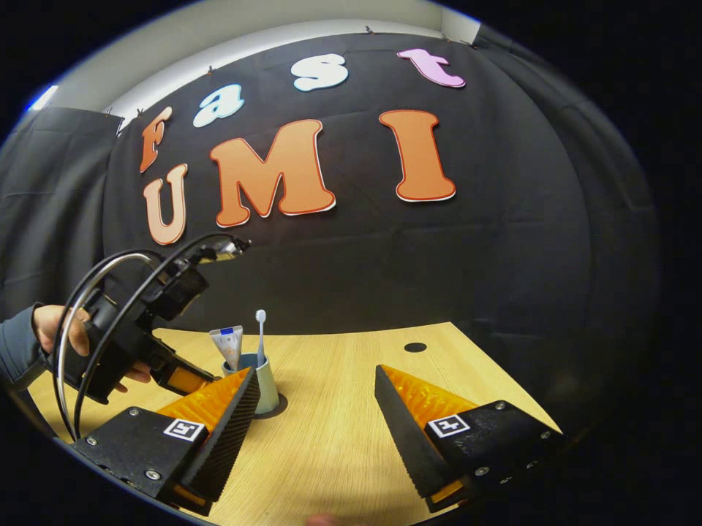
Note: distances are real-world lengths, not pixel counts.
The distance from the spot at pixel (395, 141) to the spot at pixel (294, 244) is 403 mm.
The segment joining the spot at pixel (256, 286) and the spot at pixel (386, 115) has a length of 656 mm.
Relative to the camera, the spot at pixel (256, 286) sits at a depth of 639 mm.
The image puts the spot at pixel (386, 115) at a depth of 495 mm.
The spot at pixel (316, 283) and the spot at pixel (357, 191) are 289 mm apart.
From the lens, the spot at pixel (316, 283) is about 612 mm away.
